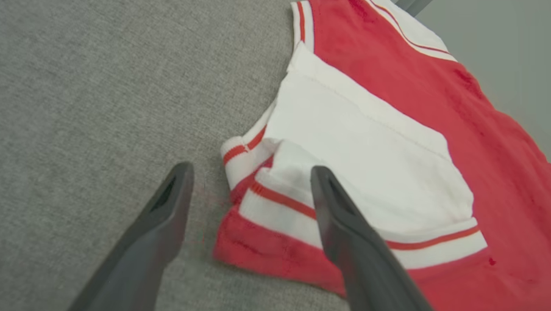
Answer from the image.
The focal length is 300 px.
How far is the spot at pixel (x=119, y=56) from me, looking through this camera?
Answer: 12.4 centimeters.
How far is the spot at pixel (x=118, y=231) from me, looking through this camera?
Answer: 9.8 centimeters.
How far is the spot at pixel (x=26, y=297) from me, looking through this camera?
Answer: 8.0 centimeters.
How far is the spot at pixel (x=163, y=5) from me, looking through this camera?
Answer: 14.9 centimeters.
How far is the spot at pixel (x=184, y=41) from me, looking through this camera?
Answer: 14.5 centimeters.
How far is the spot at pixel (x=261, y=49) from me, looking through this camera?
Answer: 17.2 centimeters.
